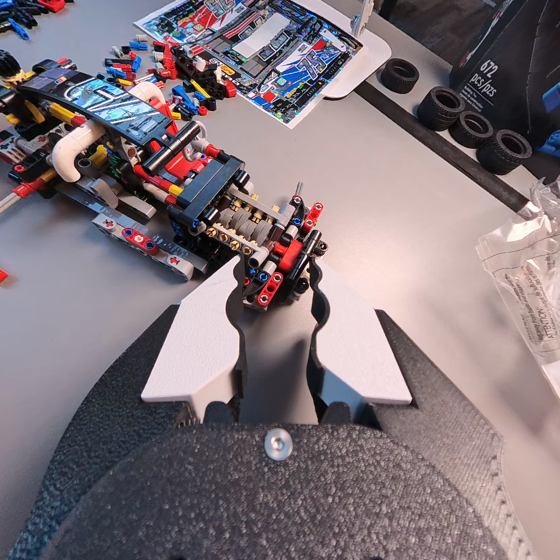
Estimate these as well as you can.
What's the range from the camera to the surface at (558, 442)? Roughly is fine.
17 centimeters from the camera.
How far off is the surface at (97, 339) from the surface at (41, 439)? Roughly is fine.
That's roughly 5 centimeters.
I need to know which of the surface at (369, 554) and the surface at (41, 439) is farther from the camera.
The surface at (41, 439) is farther.
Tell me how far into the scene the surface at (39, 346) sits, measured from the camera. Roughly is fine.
Estimated at 14 centimeters.
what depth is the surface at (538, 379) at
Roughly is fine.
That's 18 centimeters.
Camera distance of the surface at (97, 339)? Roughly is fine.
About 14 centimeters.
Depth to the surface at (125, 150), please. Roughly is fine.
Roughly 13 centimeters.
